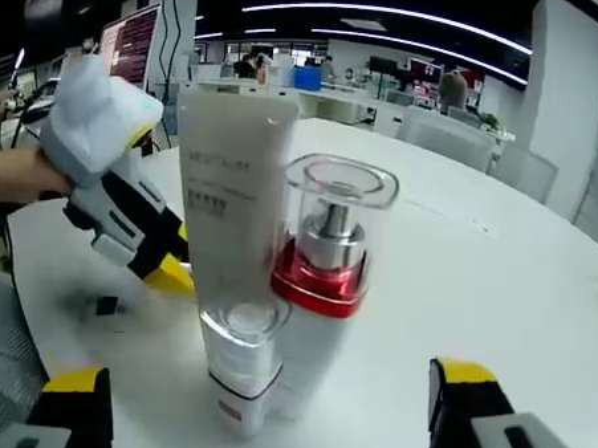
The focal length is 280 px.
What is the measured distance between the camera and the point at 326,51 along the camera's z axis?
5.046 meters

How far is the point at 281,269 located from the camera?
104 mm

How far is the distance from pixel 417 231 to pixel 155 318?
1.215ft

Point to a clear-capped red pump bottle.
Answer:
(332, 237)

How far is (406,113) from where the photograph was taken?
1.149 meters

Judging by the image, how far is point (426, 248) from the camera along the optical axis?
367 millimetres

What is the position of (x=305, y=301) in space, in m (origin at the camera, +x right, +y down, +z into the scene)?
(0.003, 0.028, 0.098)

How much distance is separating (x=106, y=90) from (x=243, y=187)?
12.0 cm

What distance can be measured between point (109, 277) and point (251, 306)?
0.774 ft

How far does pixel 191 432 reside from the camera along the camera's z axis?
136 mm

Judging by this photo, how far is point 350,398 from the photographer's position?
0.177m

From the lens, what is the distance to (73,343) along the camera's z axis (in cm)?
16.7

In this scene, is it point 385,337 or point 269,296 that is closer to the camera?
point 269,296

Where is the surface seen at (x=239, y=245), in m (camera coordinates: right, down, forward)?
(-0.024, 0.009, 0.113)

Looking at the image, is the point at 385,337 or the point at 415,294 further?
the point at 415,294

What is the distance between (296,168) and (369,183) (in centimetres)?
2.5

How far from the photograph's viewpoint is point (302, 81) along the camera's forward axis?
270.7 centimetres

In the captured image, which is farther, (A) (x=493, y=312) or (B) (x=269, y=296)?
(A) (x=493, y=312)
